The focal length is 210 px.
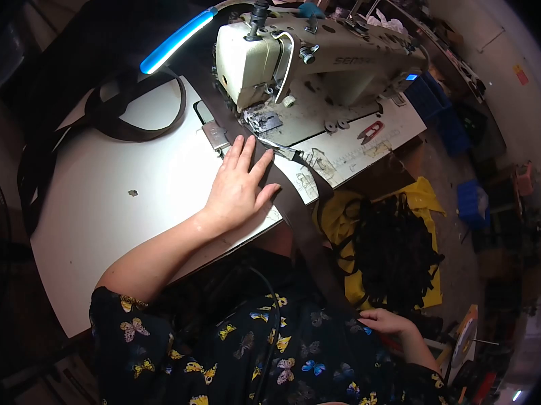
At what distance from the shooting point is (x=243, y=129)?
1.258 feet

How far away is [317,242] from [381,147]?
30.0 cm

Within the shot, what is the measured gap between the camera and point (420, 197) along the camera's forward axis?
1.440 metres

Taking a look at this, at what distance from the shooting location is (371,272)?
113.7 cm

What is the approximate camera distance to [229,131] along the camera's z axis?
377 millimetres

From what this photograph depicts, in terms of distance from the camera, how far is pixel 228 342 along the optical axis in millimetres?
225

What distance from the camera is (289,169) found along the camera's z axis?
1.298ft

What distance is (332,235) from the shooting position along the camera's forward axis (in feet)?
3.796

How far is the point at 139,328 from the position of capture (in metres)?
0.182

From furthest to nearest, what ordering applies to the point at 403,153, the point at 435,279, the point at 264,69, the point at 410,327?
the point at 435,279
the point at 403,153
the point at 410,327
the point at 264,69

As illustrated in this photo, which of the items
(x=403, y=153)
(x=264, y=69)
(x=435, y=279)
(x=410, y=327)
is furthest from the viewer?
(x=435, y=279)

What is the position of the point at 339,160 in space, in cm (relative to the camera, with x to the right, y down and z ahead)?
(14.9, -9.1, 42.9)

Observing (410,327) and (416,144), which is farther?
(416,144)

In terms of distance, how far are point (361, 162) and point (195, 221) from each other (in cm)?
37.3

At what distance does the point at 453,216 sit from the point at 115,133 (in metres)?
2.601

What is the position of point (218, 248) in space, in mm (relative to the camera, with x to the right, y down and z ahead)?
(-86, 77, 336)

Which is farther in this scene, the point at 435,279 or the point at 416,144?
the point at 435,279

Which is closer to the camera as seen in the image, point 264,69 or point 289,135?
point 264,69

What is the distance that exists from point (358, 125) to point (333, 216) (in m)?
0.781

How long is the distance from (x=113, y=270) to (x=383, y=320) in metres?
0.534

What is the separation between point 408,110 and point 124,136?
79.7cm

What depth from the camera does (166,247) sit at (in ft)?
0.850

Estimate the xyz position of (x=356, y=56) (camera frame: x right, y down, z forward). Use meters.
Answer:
(0.142, -0.243, 0.261)
